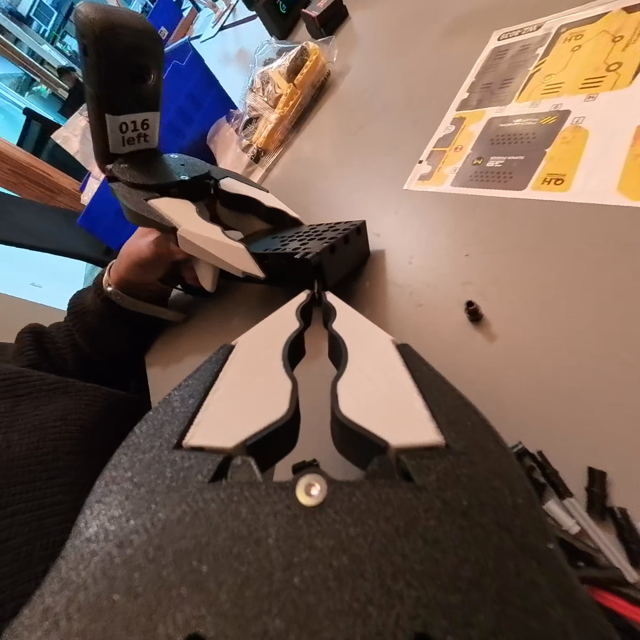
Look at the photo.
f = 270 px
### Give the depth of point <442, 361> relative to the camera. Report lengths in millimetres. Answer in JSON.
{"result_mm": 141}

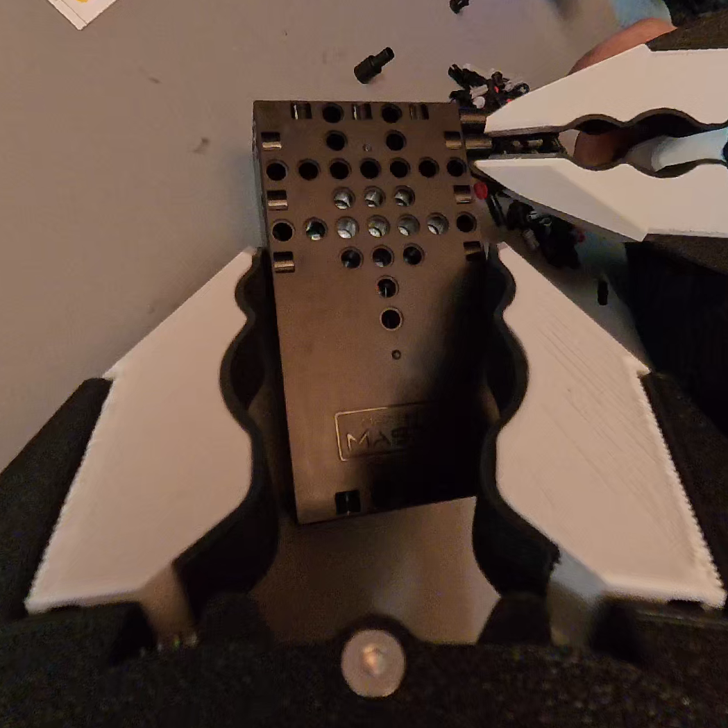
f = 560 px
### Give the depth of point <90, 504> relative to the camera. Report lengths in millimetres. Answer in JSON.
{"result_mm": 74}

